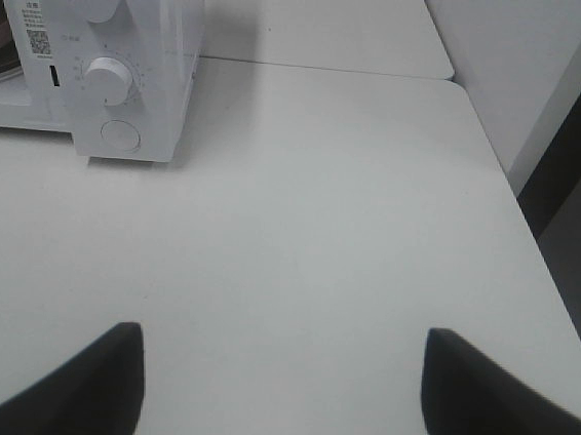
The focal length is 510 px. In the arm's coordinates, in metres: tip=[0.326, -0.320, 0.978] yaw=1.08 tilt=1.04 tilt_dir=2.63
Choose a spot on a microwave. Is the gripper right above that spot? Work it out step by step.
Microwave: pixel (98, 71)
Going straight down, the gripper lands: below the image
Gap right in the image ≈ -0.147 m
Gap up in the image ≈ 0.318 m
Image right, in the arm's axes = (cos(yaw), sin(yaw)) = (cos(1.08), sin(1.08)) = (0.471, 0.882)
Image up, in the arm's axes = (-sin(yaw), cos(yaw)) = (-0.882, 0.471)
Move = gap right × image right + gap up × image up = -0.147 × (0.471, 0.882) + 0.318 × (-0.882, 0.471) = (-0.350, 0.020) m
Goal = tip + move = (0.326, -0.320) + (-0.350, 0.020) = (-0.024, -0.300) m
Distance to move = √((-0.350)² + 0.020²) = 0.351 m
Lined up (within 0.02 m)? 0.351 ≥ 0.02, so no
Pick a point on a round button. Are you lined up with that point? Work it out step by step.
Round button: pixel (118, 133)
Going straight down, the gripper lands: below the image
Gap right in the image ≈ -0.149 m
Gap up in the image ≈ 0.329 m
Image right, in the arm's axes = (cos(yaw), sin(yaw)) = (cos(1.08), sin(1.08)) = (0.471, 0.882)
Image up, in the arm's axes = (-sin(yaw), cos(yaw)) = (-0.882, 0.471)
Move = gap right × image right + gap up × image up = -0.149 × (0.471, 0.882) + 0.329 × (-0.882, 0.471) = (-0.360, 0.024) m
Goal = tip + move = (0.326, -0.320) + (-0.360, 0.024) = (-0.034, -0.296) m
Distance to move = √((-0.360)² + 0.024²) = 0.361 m
Lined up (within 0.02 m)? 0.361 ≥ 0.02, so no
